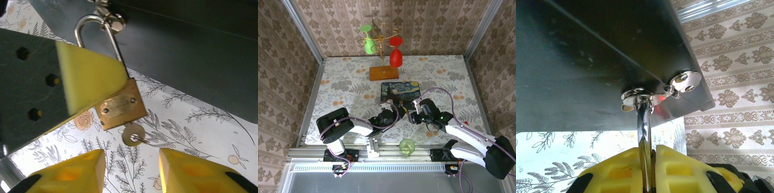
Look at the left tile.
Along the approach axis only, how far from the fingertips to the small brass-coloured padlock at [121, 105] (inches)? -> Still 0.5 in.
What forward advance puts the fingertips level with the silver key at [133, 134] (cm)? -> That'd be 1.2 cm.
